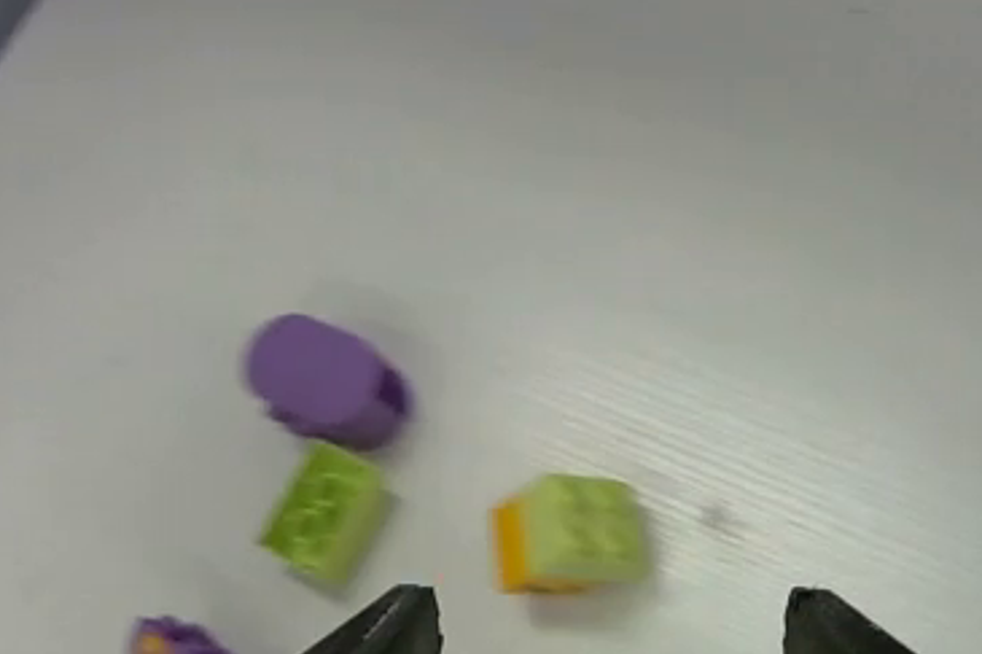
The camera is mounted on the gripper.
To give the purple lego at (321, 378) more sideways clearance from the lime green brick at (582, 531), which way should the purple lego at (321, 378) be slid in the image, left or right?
left

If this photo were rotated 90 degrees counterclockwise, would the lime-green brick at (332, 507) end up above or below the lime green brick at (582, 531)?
below

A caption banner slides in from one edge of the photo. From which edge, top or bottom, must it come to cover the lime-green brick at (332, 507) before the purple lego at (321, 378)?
bottom

